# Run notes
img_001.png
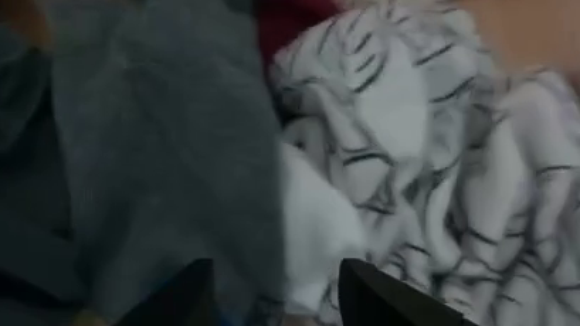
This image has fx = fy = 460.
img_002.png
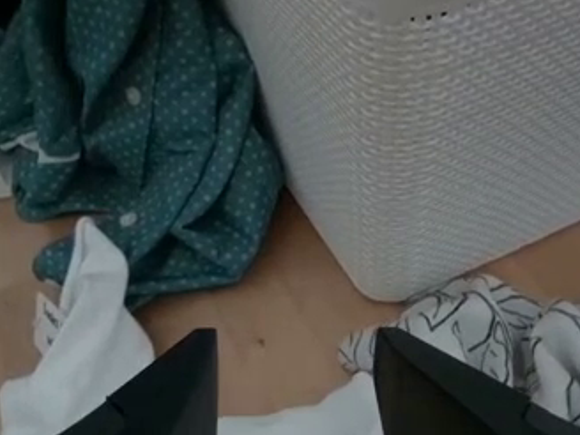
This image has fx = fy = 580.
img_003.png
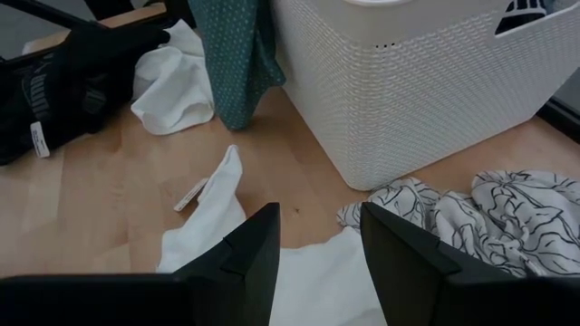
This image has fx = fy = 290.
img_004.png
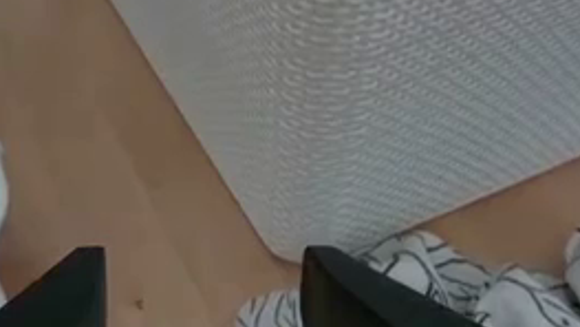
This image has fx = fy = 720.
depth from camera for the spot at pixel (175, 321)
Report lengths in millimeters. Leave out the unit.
317
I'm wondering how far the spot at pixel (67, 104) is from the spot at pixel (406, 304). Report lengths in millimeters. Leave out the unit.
343
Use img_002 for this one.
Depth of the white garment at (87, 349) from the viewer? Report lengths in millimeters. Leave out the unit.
282
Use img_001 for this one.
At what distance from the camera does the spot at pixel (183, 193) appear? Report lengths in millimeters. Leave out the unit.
146
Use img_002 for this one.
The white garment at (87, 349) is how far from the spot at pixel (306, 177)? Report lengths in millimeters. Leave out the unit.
154
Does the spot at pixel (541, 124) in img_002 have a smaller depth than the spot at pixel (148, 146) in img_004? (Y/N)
Y
